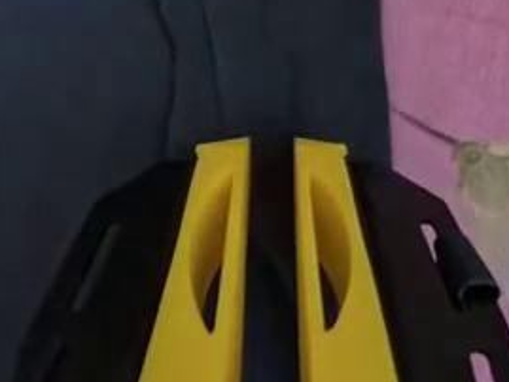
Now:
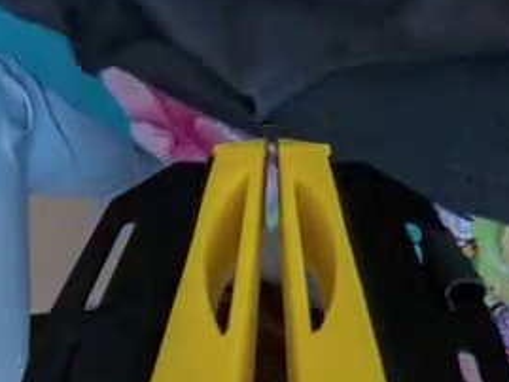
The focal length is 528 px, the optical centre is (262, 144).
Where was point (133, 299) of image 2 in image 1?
on the gripper
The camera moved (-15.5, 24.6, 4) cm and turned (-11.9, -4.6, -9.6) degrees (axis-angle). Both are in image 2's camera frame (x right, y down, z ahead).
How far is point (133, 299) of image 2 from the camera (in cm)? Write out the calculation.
Match in image 1: it moves with the camera, so can't triangulate
Depth by eye ~ 7.9 cm
